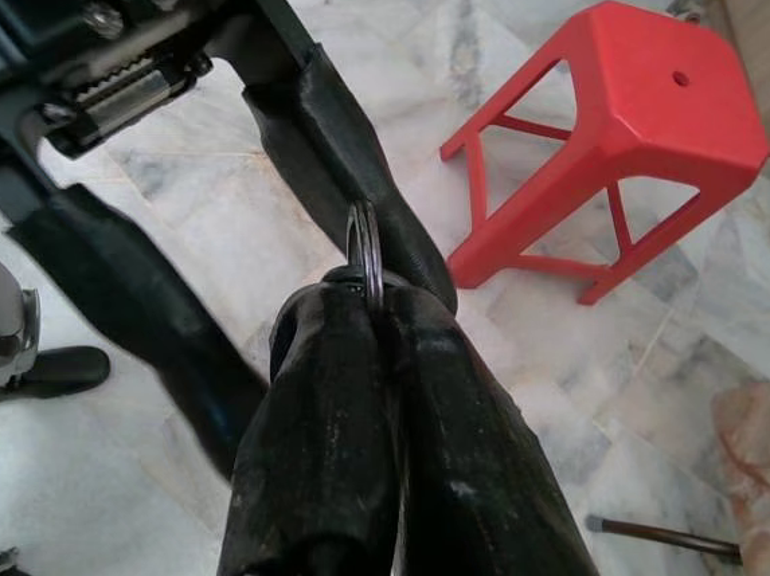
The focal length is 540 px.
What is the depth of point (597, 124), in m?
0.69
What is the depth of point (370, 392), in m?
0.06
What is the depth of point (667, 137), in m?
0.69
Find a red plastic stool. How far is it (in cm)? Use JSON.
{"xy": [665, 100], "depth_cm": 71.9}
